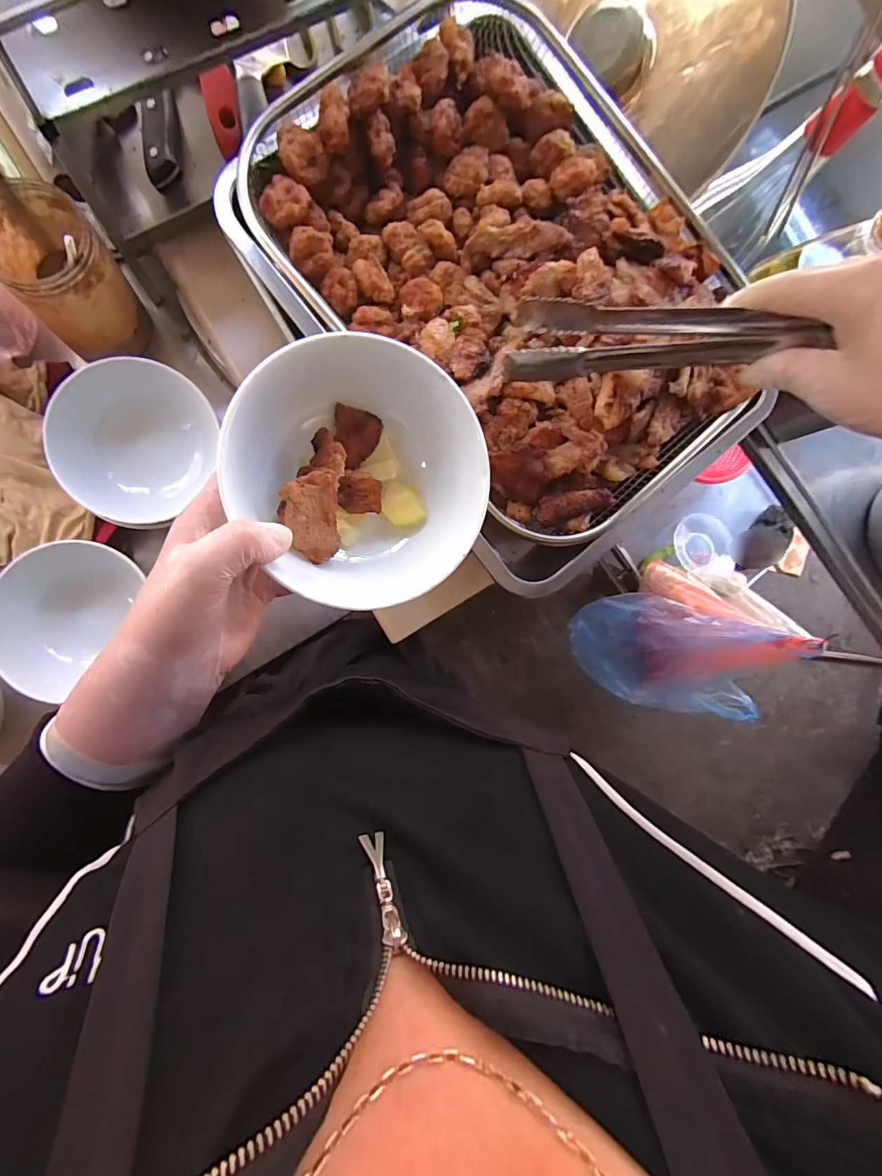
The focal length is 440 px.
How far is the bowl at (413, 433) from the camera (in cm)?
26.0
